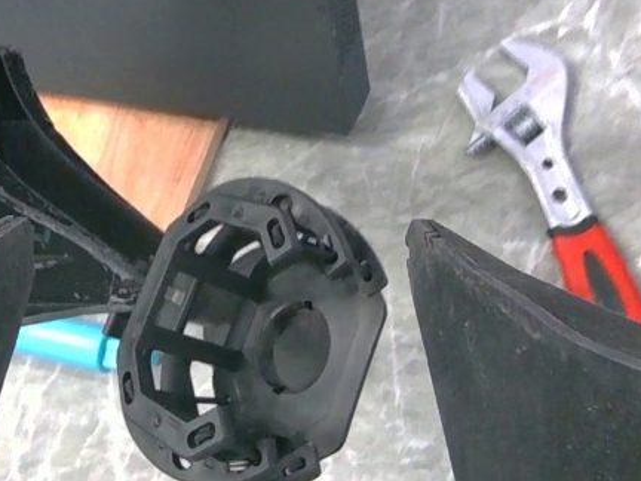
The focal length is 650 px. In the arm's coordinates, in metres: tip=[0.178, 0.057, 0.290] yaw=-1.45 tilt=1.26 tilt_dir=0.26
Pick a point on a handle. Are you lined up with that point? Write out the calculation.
Handle: pixel (598, 279)
Where the gripper would land if it went straight down: (329, 282)
Error right in the image ≈ 0.096 m
Error up in the image ≈ 0.022 m
Image right, in the arm's axes = (cos(yaw), sin(yaw)) = (cos(-1.45), sin(-1.45)) = (0.121, -0.993)
Image up, in the arm's axes = (-sin(yaw), cos(yaw)) = (0.993, 0.121)
Move = error right × image right + error up × image up = 0.096 × (0.121, -0.993) + 0.022 × (0.993, 0.121) = (0.033, -0.093) m
Goal = tip + move = (0.178, 0.057) + (0.033, -0.093) = (0.211, -0.036) m
Distance to move = √(0.033² + (-0.093)²) = 0.099 m
Lined up (within 0.02 m)? 0.099 ≥ 0.02, so no
